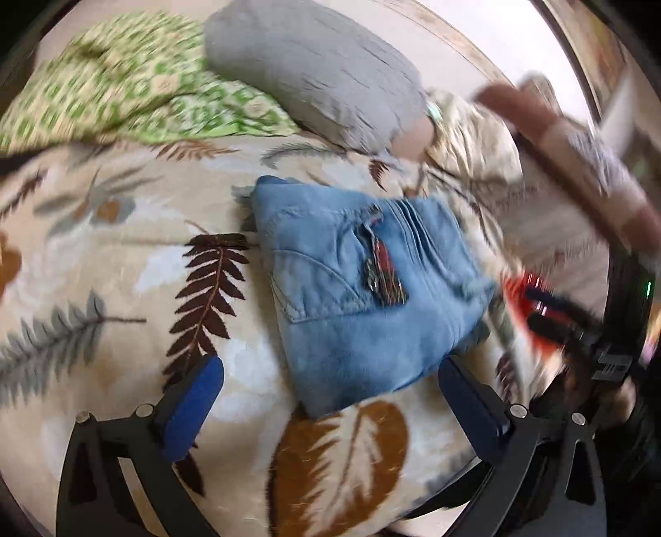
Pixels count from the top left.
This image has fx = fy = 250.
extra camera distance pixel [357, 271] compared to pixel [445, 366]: 8 cm.
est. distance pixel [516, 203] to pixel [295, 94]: 70 cm.
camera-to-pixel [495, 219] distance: 64 cm.
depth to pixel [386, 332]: 17 cm.
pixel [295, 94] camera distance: 40 cm.
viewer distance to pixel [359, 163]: 49 cm.
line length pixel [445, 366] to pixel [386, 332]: 6 cm.
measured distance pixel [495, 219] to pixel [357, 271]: 70 cm.
